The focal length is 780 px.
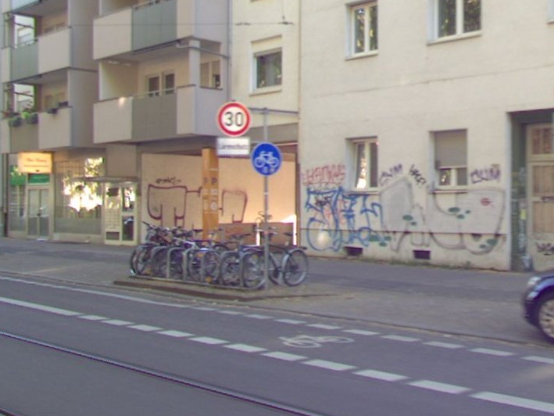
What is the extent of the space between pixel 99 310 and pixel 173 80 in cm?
1511

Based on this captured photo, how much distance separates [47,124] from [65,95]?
2683 millimetres

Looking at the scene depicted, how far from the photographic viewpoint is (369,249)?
19527mm

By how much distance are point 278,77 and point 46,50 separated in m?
11.2

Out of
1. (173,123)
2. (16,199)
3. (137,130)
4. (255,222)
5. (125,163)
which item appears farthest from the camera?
(16,199)

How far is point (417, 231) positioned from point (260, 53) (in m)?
8.06

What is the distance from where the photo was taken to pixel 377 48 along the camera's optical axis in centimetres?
1922

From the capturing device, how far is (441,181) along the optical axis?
18225 millimetres

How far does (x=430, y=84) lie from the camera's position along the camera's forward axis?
1795cm

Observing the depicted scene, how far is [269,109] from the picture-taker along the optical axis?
2280 centimetres

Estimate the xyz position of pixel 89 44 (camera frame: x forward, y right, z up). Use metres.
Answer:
(29.77, -6.74, 5.81)

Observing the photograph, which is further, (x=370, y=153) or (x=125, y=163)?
(x=125, y=163)

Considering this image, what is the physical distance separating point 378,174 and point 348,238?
1945 millimetres

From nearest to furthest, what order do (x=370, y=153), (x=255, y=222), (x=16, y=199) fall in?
1. (x=370, y=153)
2. (x=255, y=222)
3. (x=16, y=199)

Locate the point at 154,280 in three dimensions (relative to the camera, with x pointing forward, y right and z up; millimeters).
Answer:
(16376, -2412, -1410)

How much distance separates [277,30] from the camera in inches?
890

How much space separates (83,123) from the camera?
2972 cm

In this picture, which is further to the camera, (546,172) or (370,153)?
(370,153)

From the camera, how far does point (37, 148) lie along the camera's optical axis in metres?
30.9

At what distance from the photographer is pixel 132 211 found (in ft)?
102

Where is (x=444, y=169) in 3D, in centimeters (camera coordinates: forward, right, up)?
(1786, 392, 88)

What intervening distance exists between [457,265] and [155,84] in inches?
599

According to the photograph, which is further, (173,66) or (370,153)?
(173,66)
